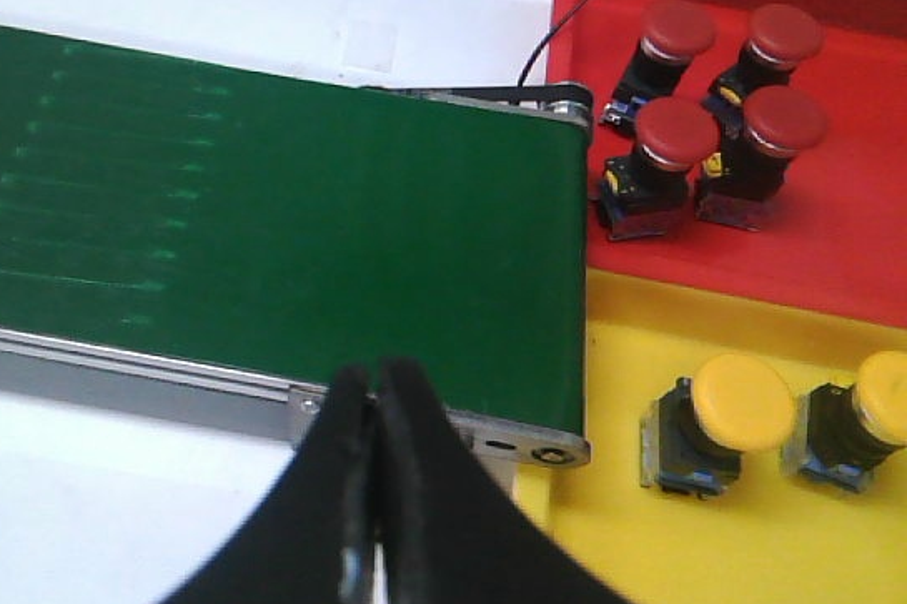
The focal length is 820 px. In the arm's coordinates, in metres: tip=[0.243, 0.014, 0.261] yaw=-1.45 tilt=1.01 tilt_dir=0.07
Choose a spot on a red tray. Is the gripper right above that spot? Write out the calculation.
Red tray: pixel (831, 252)
Going straight down, the gripper lands: below the image
Offset right in the image ≈ 0.253 m
Offset up in the image ≈ 0.192 m
Image right, in the arm's axes = (cos(yaw), sin(yaw)) = (cos(-1.45), sin(-1.45)) = (0.121, -0.993)
Image up, in the arm's axes = (-sin(yaw), cos(yaw)) = (0.993, 0.121)
Move = offset right · image right + offset up · image up = 0.253 · (0.121, -0.993) + 0.192 · (0.993, 0.121) = (0.221, -0.228) m
Target = tip + move = (0.243, 0.014) + (0.221, -0.228) = (0.464, -0.214) m
Length of the move = √(0.221² + (-0.228)²) = 0.318 m
Lined up (within 0.02 m)? 0.318 ≥ 0.02, so no
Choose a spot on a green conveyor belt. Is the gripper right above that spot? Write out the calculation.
Green conveyor belt: pixel (47, 185)
Going straight down, the gripper lands: below the image
Offset right in the image ≈ -0.126 m
Offset up in the image ≈ 0.169 m
Image right, in the arm's axes = (cos(yaw), sin(yaw)) = (cos(-1.45), sin(-1.45)) = (0.121, -0.993)
Image up, in the arm's axes = (-sin(yaw), cos(yaw)) = (0.993, 0.121)
Move = offset right · image right + offset up · image up = -0.126 · (0.121, -0.993) + 0.169 · (0.993, 0.121) = (0.153, 0.146) m
Target = tip + move = (0.243, 0.014) + (0.153, 0.146) = (0.396, 0.160) m
Length of the move = √(0.153² + 0.146²) = 0.211 m
Lined up (within 0.02 m)? 0.211 ≥ 0.02, so no
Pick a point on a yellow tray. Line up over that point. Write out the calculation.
Yellow tray: pixel (783, 548)
Going straight down, the gripper lands: below the image
Offset right in the image ≈ 0.184 m
Offset up in the image ≈ 0.047 m
Image right, in the arm's axes = (cos(yaw), sin(yaw)) = (cos(-1.45), sin(-1.45)) = (0.121, -0.993)
Image up, in the arm's axes = (-sin(yaw), cos(yaw)) = (0.993, 0.121)
Move = offset right · image right + offset up · image up = 0.184 · (0.121, -0.993) + 0.047 · (0.993, 0.121) = (0.069, -0.177) m
Target = tip + move = (0.243, 0.014) + (0.069, -0.177) = (0.312, -0.163) m
Length of the move = √(0.069² + (-0.177)²) = 0.190 m
Lined up already (within 0.02 m)? 0.190 ≥ 0.02, so no
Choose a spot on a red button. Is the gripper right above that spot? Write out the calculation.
Red button: pixel (676, 130)
Going straight down, the gripper lands: below the image
Offset right in the image ≈ 0.147 m
Offset up in the image ≈ 0.205 m
Image right, in the arm's axes = (cos(yaw), sin(yaw)) = (cos(-1.45), sin(-1.45)) = (0.121, -0.993)
Image up, in the arm's axes = (-sin(yaw), cos(yaw)) = (0.993, 0.121)
Move = offset right · image right + offset up · image up = 0.147 · (0.121, -0.993) + 0.205 · (0.993, 0.121) = (0.221, -0.121) m
Target = tip + move = (0.243, 0.014) + (0.221, -0.121) = (0.464, -0.107) m
Length of the move = √(0.221² + (-0.121)²) = 0.252 m
Lined up (within 0.02 m)? 0.252 ≥ 0.02, so no
